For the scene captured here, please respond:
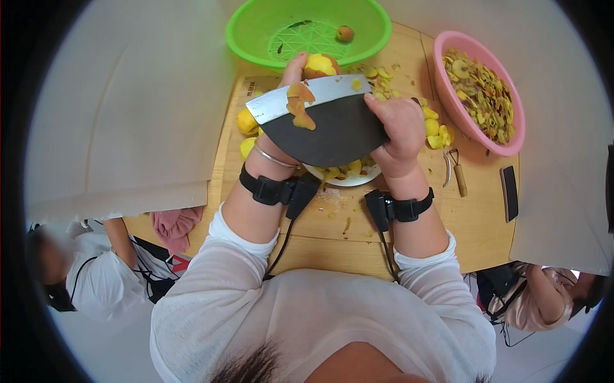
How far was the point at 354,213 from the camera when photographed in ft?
1.15

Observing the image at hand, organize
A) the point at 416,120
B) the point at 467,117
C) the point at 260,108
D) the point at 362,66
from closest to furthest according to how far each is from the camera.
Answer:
the point at 260,108, the point at 416,120, the point at 467,117, the point at 362,66

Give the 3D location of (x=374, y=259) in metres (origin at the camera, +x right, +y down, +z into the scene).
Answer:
(0.101, 0.138, 0.361)

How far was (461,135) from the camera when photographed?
0.38 metres

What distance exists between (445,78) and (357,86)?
0.24m

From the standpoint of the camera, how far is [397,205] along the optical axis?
289 millimetres

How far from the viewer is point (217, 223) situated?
0.26 meters

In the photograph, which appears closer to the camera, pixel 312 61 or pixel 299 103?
pixel 299 103

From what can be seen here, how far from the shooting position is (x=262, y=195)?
0.24 meters

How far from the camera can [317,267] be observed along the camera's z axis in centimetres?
35.9

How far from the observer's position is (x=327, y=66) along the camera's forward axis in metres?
0.19

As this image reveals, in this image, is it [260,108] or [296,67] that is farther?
[296,67]

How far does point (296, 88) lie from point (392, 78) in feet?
1.09

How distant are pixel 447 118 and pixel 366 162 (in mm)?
250

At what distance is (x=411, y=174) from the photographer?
0.26m

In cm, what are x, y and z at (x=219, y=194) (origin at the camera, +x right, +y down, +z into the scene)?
(-21.0, 1.0, 35.8)

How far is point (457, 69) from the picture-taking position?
0.32 metres

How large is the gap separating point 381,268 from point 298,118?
1.084ft

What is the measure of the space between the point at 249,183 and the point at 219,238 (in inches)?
3.81

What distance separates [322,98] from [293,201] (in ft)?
0.48

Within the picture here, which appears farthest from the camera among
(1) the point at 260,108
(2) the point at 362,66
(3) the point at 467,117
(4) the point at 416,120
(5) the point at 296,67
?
(2) the point at 362,66

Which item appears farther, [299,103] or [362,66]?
[362,66]

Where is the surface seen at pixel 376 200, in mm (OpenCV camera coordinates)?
(87, 18, 308)
